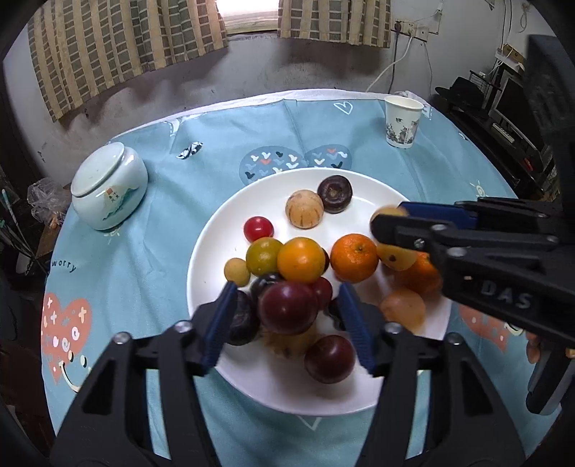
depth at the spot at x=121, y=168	23 centimeters
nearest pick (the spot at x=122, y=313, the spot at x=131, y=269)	the spot at x=122, y=313
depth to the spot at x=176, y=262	22 centimeters
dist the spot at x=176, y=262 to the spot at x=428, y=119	57 centimeters
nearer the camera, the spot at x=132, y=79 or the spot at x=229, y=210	the spot at x=229, y=210
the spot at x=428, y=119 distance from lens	40 centimeters
